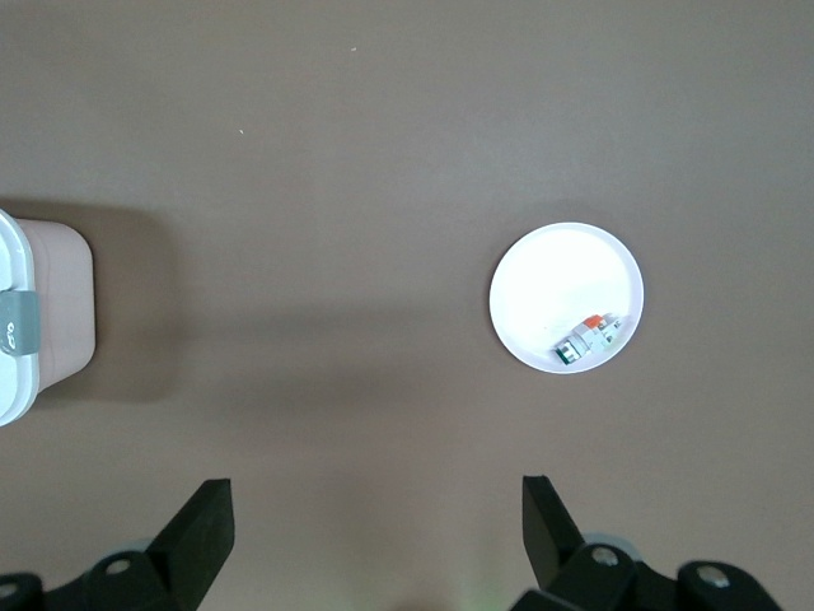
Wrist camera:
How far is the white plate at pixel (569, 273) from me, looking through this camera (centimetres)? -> 59.9 centimetres.
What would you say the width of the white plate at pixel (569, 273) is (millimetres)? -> 184 millimetres.
